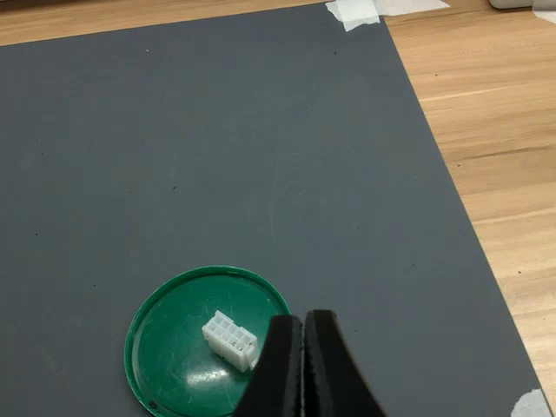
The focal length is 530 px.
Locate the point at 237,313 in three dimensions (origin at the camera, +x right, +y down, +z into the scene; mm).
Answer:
(-22, 56, 283)

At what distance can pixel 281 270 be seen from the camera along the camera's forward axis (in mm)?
300

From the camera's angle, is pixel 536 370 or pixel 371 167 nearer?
pixel 536 370

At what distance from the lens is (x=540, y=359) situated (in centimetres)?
26.2

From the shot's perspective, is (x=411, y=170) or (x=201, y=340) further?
(x=411, y=170)

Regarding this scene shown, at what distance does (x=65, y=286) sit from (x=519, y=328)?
0.247 metres

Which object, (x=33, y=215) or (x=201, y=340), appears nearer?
(x=201, y=340)

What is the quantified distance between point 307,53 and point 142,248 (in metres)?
0.203

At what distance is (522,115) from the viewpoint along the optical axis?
36.0 cm

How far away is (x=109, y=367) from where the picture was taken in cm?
27.3

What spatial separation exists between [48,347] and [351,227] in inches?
7.07

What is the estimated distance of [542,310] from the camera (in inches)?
10.89

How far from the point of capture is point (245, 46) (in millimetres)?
423

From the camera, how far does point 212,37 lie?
0.433m

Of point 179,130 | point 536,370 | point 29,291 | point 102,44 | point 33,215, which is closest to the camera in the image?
point 536,370

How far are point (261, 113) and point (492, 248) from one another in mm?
178

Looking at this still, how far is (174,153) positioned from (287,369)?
0.247m

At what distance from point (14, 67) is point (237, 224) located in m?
0.246

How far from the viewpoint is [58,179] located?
352 millimetres

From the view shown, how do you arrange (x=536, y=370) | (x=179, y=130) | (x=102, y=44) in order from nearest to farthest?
(x=536, y=370)
(x=179, y=130)
(x=102, y=44)

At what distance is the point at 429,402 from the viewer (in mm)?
253

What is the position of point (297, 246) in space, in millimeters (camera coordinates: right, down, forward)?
(11, 22, 309)

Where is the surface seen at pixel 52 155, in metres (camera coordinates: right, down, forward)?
(-0.155, -0.036, 0.365)
